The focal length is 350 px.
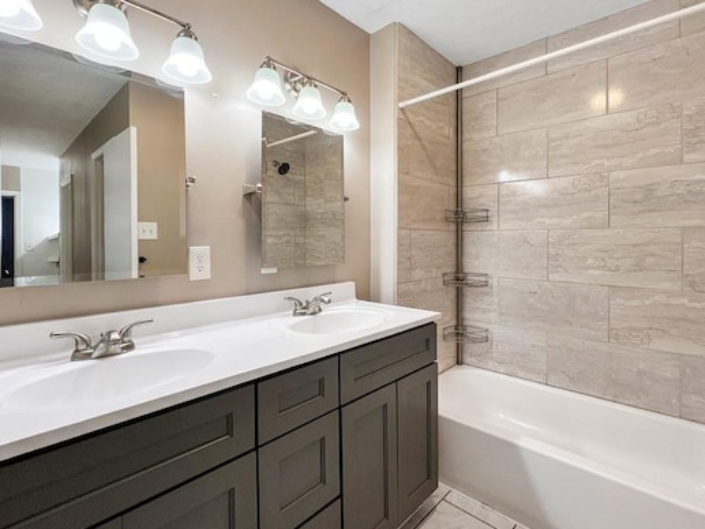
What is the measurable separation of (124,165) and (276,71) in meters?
0.74

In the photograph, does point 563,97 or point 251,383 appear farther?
point 563,97

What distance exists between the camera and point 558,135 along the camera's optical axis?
6.43 feet

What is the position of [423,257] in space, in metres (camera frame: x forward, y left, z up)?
(2.11, -0.44, 0.05)

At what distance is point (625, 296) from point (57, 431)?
7.46ft

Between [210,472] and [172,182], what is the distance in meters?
0.94

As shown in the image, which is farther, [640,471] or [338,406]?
[640,471]

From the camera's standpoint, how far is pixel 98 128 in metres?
1.11

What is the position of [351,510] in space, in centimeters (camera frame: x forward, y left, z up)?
(117, 0, -81)

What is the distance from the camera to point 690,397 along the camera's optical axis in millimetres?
1637

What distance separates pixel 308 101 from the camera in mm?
1609

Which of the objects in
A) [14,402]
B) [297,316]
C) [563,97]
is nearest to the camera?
[14,402]

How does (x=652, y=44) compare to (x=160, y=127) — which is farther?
(x=652, y=44)

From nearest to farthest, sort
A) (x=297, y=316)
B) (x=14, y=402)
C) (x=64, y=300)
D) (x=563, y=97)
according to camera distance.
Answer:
(x=14, y=402), (x=64, y=300), (x=297, y=316), (x=563, y=97)

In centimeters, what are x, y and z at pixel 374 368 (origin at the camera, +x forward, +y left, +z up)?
(125, -8, -37)

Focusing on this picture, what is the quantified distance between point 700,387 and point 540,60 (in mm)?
1696

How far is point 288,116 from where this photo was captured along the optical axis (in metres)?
1.62

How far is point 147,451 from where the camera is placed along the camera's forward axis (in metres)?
0.74

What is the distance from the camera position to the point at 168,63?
119cm

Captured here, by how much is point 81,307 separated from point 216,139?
0.75m

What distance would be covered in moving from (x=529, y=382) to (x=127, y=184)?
2299 millimetres

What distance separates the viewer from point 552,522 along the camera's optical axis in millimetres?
1456

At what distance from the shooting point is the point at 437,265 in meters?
2.22
